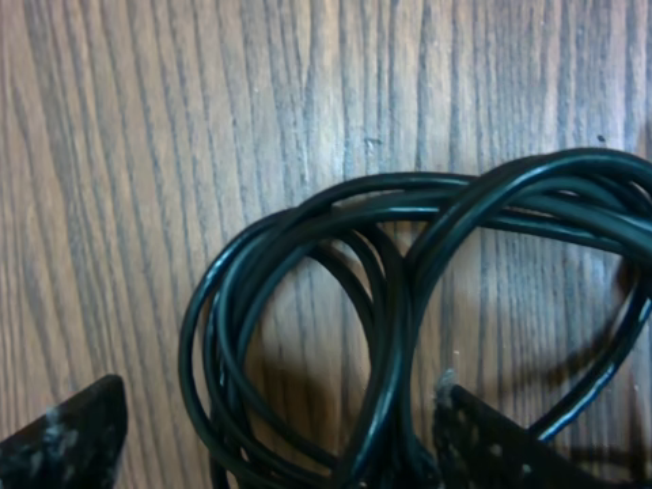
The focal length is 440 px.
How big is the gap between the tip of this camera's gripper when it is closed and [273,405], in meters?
0.060

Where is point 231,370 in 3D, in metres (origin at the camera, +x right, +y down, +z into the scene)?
(-0.029, 0.038, 0.132)

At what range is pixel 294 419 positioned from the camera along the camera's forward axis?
149 millimetres

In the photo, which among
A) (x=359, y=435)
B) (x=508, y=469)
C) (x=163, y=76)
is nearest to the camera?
(x=508, y=469)

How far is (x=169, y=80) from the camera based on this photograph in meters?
0.152

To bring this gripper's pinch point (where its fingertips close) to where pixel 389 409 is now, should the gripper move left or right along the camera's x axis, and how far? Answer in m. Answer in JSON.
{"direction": "right", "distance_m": 0.023}

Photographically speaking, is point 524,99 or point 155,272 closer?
point 524,99

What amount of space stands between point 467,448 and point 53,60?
18.7cm

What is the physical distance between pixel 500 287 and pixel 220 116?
0.105 m

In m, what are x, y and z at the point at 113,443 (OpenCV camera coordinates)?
(-0.043, 0.041, 0.086)

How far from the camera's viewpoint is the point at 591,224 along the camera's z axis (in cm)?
10.1

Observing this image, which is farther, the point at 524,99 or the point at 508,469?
the point at 524,99

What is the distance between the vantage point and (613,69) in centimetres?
12.8

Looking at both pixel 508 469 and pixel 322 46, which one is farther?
pixel 322 46

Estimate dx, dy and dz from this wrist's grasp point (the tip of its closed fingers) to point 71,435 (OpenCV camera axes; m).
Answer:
(-0.032, -0.003, -0.027)

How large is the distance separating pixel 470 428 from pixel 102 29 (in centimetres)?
17.4

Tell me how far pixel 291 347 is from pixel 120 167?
0.297ft

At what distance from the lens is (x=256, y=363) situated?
15.1cm

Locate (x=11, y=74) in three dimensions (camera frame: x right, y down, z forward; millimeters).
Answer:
(-126, -68, 165)

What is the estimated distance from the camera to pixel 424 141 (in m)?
0.138

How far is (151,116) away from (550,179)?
0.128m

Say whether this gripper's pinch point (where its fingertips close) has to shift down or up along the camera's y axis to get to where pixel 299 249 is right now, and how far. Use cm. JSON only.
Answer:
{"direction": "up", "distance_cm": 3.3}

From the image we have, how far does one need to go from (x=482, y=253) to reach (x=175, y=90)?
4.56 inches

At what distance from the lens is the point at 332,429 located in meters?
0.147

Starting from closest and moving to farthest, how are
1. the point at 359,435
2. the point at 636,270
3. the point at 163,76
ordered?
the point at 359,435, the point at 636,270, the point at 163,76

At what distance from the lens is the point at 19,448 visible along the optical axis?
2.29 inches

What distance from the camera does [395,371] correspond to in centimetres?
9.9
